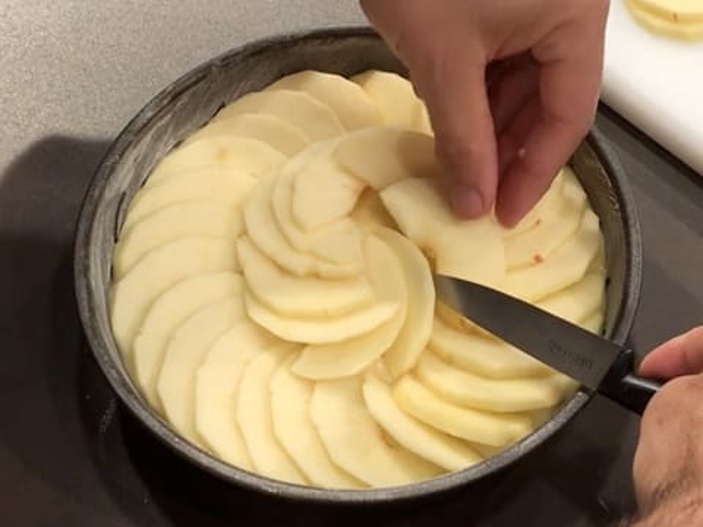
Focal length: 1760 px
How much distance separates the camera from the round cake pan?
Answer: Approximately 34.6 inches.
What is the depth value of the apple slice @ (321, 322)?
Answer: It's roughly 30.9 inches from the lens.
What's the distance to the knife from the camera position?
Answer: Around 30.1 inches.
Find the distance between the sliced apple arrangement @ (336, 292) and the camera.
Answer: 31.1 inches, roughly.
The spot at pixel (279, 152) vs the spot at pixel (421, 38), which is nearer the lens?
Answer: The spot at pixel (421, 38) is closest.
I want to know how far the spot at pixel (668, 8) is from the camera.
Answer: It's about 37.5 inches away.
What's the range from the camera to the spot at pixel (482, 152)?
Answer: Somewhere near 29.9 inches.
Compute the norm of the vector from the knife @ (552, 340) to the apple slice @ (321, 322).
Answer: My estimate is 4.1 inches.
